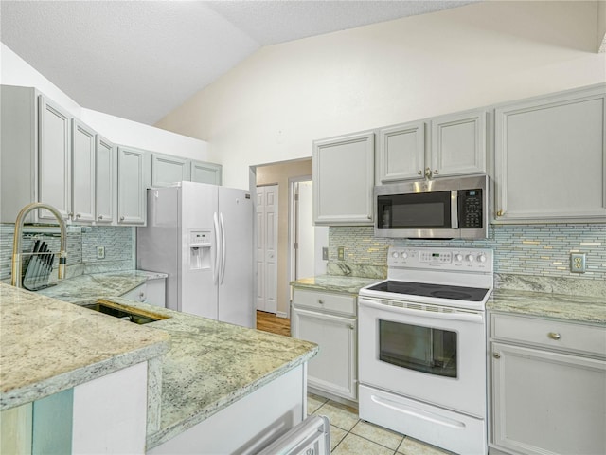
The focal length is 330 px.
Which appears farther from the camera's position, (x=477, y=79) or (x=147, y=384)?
(x=477, y=79)

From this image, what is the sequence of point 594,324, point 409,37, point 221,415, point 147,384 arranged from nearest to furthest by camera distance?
point 147,384, point 221,415, point 594,324, point 409,37

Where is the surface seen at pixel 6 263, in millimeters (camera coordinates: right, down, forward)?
(-1923, 236, 2111)

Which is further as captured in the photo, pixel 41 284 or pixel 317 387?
pixel 317 387

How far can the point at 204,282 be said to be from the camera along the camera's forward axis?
9.98ft

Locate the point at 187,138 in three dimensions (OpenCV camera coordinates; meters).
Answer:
(-1.40, -1.08, 3.96)

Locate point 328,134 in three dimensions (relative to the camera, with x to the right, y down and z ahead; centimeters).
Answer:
(24, -89, 311)

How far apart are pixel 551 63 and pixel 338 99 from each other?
159 cm

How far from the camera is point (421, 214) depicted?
2.24 meters

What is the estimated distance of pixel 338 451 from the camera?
6.33ft

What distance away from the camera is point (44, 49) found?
270 centimetres

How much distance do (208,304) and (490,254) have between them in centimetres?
239

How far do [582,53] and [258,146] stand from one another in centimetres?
276

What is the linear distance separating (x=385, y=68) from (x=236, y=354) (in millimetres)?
2696

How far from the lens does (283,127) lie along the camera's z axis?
342 centimetres

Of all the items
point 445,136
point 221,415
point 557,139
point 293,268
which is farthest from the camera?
point 293,268

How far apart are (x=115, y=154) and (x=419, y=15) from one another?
285 centimetres

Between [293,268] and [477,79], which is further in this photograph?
[293,268]

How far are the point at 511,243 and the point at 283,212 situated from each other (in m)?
3.20

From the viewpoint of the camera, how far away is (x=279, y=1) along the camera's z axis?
2.68 meters

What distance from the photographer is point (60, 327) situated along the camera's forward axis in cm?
61

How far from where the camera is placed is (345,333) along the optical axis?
2.32 m

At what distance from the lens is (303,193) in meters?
4.80
